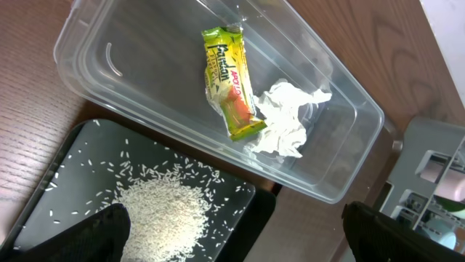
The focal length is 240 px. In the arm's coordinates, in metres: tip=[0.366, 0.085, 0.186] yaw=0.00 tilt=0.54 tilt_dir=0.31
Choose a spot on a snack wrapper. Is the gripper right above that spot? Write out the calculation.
Snack wrapper: at (227, 71)
Where the gripper would land: (147, 117)
Gap right in the picture ~ 0.084 m
Gap up in the picture ~ 0.046 m
Picture right, in the arm's axes = (cos(yaw), sin(yaw)) = (cos(0.00), sin(0.00)) = (1.000, 0.000)
Picture up, in the arm's axes = (-sin(yaw), cos(yaw)) = (0.000, 1.000)
Move = gap right * picture right + gap up * picture up = 0.084 * (1.000, 0.000) + 0.046 * (0.000, 1.000) = (0.084, 0.046) m
Target = tip + move = (0.366, 0.085) + (0.084, 0.046) = (0.450, 0.131) m
Length of the move = sqrt(0.084**2 + 0.046**2) = 0.096 m
Lined up (within 0.02 m)? 0.096 >= 0.02, so no
